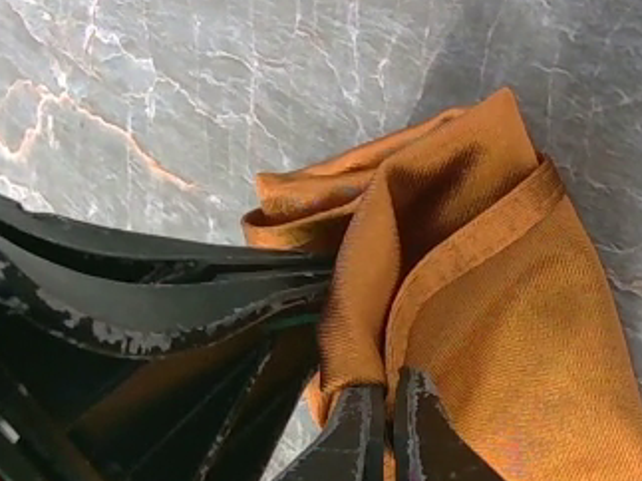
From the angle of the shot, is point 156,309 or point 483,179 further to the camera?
point 483,179

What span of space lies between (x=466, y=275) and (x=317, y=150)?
66mm

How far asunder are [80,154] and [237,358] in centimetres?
16.0

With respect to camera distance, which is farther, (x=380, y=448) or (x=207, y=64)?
(x=207, y=64)

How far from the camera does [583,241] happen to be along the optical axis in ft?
0.527

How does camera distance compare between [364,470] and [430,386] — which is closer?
[364,470]

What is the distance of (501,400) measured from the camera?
6.67 inches

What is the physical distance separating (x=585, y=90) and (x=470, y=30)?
0.030 meters

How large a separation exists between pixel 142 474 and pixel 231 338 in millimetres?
28

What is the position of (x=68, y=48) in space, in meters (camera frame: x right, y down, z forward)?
(-0.083, -0.064, 0.272)

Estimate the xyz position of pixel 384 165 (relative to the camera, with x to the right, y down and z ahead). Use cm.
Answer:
(1.3, -1.5, 16.0)

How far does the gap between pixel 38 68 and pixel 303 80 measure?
12.5 cm

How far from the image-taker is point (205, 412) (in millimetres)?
147

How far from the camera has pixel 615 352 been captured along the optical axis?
16.1 cm

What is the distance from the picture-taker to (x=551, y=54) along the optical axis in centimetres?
16.0

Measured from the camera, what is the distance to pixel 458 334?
167 millimetres

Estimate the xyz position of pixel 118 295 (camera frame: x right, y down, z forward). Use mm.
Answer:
(-31, 8, 122)

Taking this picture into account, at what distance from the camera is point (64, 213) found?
0.987 feet

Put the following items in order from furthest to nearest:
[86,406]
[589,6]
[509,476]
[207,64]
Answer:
[207,64]
[509,476]
[589,6]
[86,406]

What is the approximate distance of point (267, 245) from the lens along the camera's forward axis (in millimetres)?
200

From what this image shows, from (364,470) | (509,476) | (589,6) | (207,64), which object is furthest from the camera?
(207,64)

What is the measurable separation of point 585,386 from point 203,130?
13.4 centimetres

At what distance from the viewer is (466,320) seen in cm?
16.6
